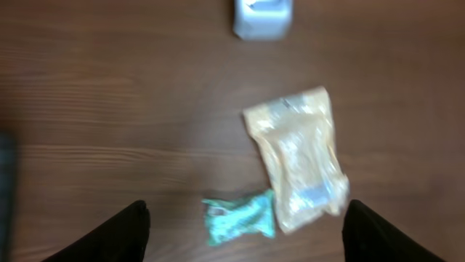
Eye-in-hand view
<question>How wide should I open the fingers to get around the white packet at (289, 123)?
A) 0.617 m B) 0.285 m C) 1.336 m D) 0.132 m</question>
<answer>D</answer>
<question>From the white packet at (289, 123), how far is the crinkled green plastic packet at (240, 217)?
A) 0.095 m B) 0.185 m C) 0.364 m</question>
<answer>B</answer>
<question>wondering how long the white packet at (289, 123) is
A) 0.226 m B) 0.079 m C) 0.133 m</question>
<answer>A</answer>
<question>Guess how far the white packet at (289, 123) is from the lens.
A) 0.429 m B) 0.909 m</question>
<answer>A</answer>
<question>How far into the scene is the crinkled green plastic packet at (240, 217), counting from the camera?
A) 0.395 m B) 0.265 m</question>
<answer>A</answer>
